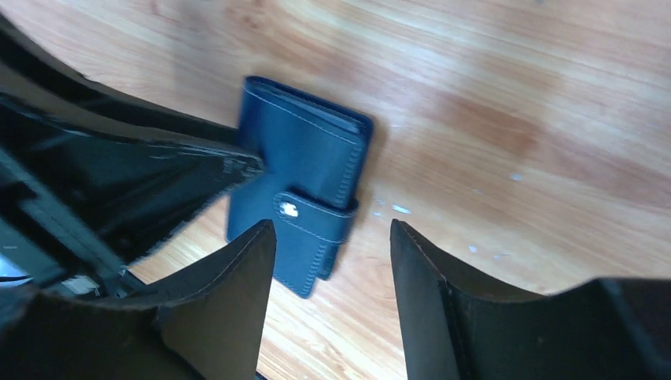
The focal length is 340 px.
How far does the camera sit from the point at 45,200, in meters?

0.118 meters

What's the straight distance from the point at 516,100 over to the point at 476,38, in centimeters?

2.8 centimeters

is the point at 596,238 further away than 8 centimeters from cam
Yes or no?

yes

